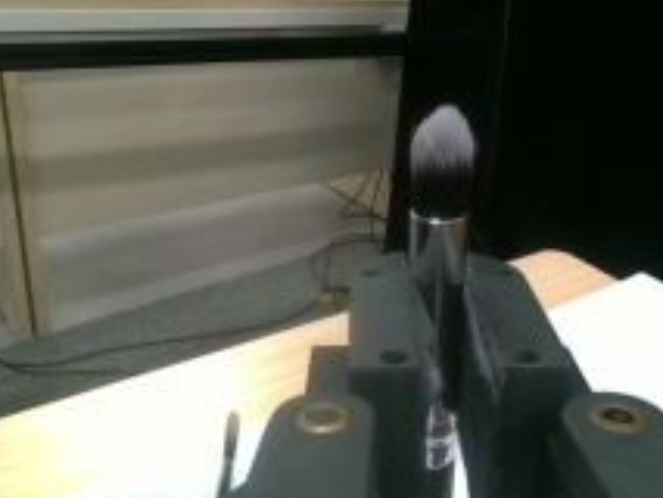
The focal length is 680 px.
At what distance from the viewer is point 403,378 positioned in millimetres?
75

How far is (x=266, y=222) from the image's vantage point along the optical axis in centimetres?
204.5

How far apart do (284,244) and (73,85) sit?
0.825 meters

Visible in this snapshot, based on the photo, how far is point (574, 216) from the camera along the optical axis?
1415mm

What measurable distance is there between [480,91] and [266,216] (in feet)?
2.688

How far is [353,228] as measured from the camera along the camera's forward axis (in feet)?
7.228

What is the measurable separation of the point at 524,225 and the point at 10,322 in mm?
1187

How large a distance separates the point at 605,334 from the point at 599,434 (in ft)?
1.721

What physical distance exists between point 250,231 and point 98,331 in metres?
0.556

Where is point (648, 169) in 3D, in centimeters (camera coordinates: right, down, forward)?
(59.8, -14.9, 124.1)

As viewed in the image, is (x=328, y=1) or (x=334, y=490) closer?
(x=334, y=490)

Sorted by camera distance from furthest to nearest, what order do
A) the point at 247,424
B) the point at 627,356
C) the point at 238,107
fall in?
the point at 238,107 → the point at 627,356 → the point at 247,424

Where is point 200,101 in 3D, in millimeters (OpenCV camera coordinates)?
(-292, -333, 1552)

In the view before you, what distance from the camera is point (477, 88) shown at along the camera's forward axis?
1465mm

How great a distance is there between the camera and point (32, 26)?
1.217 m

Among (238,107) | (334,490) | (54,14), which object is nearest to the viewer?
(334,490)

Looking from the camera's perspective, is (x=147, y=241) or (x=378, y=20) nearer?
(x=378, y=20)

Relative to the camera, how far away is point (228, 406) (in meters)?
0.461

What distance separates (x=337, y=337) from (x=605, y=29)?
1.023 m

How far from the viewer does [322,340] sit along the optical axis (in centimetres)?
54.1

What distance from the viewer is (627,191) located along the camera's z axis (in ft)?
4.228

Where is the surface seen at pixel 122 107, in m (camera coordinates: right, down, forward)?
(-0.434, -0.295, 1.447)

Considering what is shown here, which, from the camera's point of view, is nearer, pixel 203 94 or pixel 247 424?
pixel 247 424
